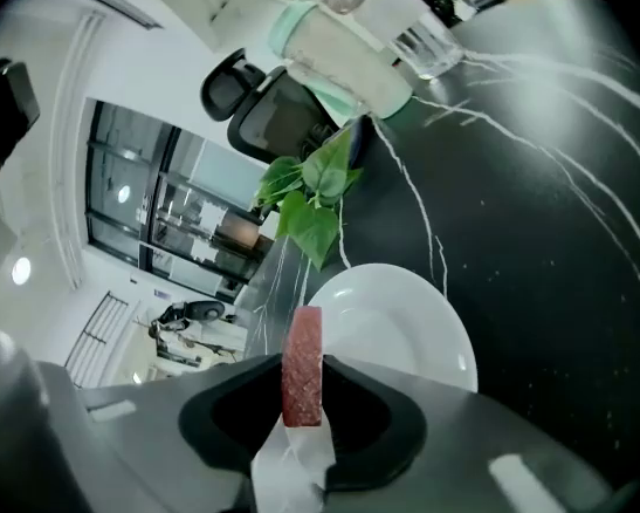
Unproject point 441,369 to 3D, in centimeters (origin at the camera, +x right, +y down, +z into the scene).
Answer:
(5.5, 4.9, 6.2)

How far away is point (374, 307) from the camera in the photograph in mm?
110

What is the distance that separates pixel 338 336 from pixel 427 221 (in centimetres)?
10.3

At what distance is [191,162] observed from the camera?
2336mm

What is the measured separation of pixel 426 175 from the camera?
0.408ft

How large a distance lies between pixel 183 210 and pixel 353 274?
3770 mm

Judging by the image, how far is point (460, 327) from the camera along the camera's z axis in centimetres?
6.3

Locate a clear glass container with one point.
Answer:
[346,33]

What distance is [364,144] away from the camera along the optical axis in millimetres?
242

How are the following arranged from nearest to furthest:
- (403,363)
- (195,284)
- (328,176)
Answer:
(403,363)
(328,176)
(195,284)

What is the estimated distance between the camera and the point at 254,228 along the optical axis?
10.742 ft

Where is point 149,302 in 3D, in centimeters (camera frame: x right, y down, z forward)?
(-442.0, 112.7, 335.2)

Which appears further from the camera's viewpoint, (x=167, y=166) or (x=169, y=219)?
(x=169, y=219)

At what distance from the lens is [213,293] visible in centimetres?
406.5

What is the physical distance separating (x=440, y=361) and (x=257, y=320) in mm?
316

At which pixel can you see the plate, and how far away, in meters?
(399, 325), 0.091 meters

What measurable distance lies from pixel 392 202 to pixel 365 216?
0.03m

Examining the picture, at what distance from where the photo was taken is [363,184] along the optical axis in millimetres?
200

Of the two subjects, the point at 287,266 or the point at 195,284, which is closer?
the point at 287,266

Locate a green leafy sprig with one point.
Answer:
[314, 203]
